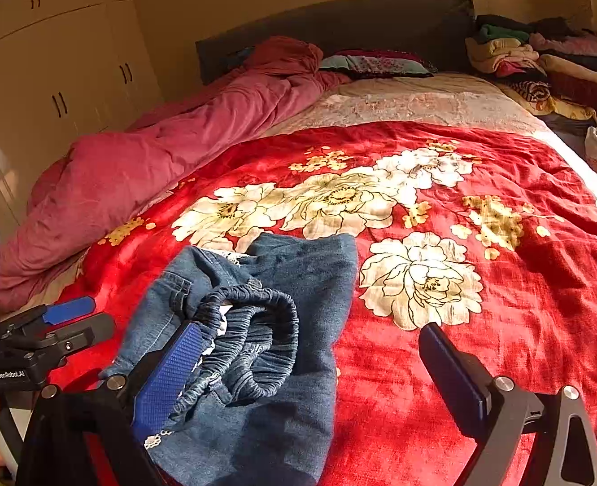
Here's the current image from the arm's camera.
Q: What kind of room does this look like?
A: A bedroom
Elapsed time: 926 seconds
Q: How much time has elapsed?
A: 926 seconds
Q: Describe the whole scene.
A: A crumpled blue denim garment lies on a bed covered with a red cloth that has large pale flowers on it. A pink blanket is bunched along the left side, and stacks of folded fabric sit at the back right. Dark gripper parts with blue pads are visible at the lower edges of the view.
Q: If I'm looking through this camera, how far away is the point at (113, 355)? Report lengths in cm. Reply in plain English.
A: 22.6 cm from the camera.
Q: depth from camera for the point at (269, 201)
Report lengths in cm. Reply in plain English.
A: About 37.6 cm from the camera.
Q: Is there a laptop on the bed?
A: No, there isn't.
